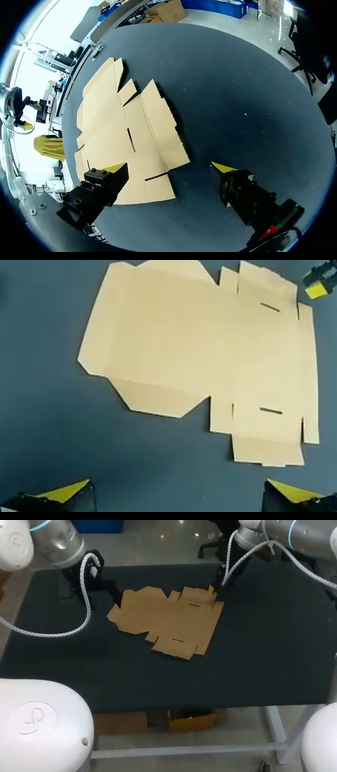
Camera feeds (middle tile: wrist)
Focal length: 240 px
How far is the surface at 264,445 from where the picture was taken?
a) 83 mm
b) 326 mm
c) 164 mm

b)

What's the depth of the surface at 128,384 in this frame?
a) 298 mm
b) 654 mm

a)

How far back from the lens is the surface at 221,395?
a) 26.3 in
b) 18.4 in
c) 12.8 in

c)

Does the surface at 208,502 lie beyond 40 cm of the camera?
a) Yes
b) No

b)

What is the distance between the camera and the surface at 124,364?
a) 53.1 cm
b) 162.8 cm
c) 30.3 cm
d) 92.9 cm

c)

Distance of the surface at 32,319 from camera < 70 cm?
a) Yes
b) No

a)

